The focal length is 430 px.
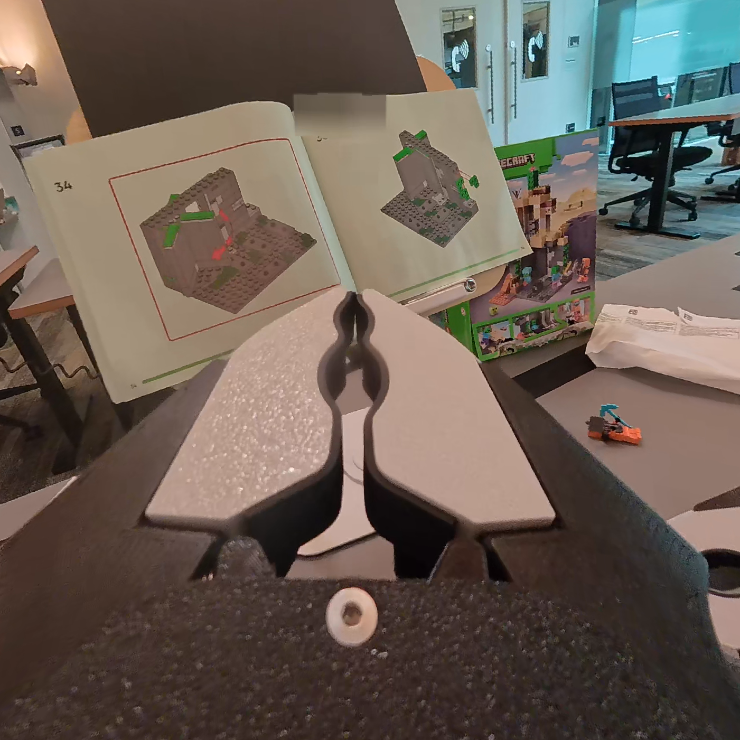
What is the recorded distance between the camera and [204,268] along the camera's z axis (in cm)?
29.3

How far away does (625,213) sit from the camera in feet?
11.46

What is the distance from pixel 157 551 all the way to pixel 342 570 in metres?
0.33

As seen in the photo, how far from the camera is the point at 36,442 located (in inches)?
72.48

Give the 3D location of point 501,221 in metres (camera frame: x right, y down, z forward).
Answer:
(0.129, -0.148, 0.407)

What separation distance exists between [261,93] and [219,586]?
362 mm

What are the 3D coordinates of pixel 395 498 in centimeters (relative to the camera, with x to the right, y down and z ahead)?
(0.4, 2.0, 7.1)

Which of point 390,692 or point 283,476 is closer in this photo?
point 390,692

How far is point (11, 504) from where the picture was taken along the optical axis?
47.4cm

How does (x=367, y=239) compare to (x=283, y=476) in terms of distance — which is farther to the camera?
(x=367, y=239)

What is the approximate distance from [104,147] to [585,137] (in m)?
0.51

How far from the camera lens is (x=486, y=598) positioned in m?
0.06

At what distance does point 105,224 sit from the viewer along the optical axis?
0.877 ft

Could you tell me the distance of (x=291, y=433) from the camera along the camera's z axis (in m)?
0.08

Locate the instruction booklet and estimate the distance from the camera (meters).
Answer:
[236,234], 0.297 meters

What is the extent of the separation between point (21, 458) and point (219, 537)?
2225mm

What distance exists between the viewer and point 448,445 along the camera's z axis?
0.255 ft
